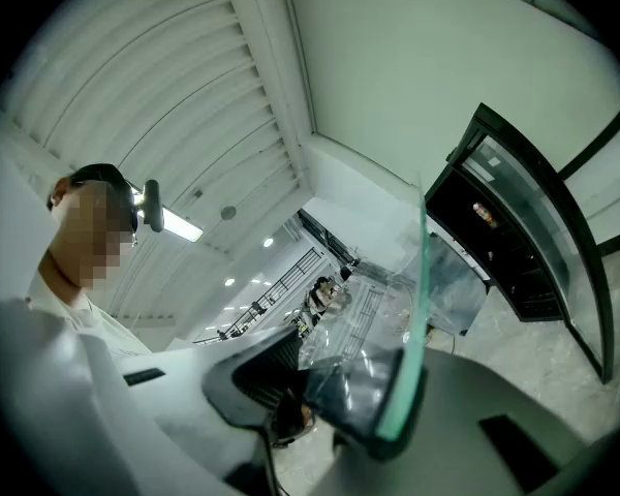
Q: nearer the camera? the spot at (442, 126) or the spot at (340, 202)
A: the spot at (442, 126)
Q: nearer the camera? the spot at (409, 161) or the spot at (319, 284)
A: the spot at (409, 161)
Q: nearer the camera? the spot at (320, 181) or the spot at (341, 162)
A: the spot at (341, 162)
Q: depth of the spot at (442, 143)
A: 72 cm
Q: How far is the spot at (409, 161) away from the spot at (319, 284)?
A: 210 cm
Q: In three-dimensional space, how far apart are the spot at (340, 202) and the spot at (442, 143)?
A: 151 cm
